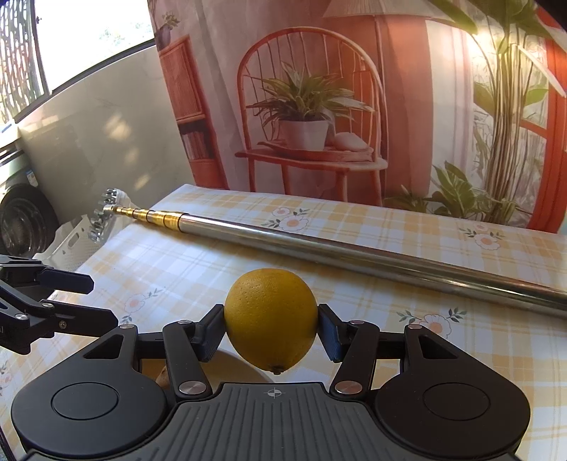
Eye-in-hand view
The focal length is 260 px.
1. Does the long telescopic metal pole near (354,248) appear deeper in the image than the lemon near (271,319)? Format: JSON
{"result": true}
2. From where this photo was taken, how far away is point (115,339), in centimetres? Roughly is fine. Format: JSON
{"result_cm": 8}
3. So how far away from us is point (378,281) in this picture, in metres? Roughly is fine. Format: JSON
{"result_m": 0.25}
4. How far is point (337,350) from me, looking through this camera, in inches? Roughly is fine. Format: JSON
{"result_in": 4}
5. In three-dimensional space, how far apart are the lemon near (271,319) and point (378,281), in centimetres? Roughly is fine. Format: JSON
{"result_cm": 17}
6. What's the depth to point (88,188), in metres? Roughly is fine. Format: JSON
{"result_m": 1.14}
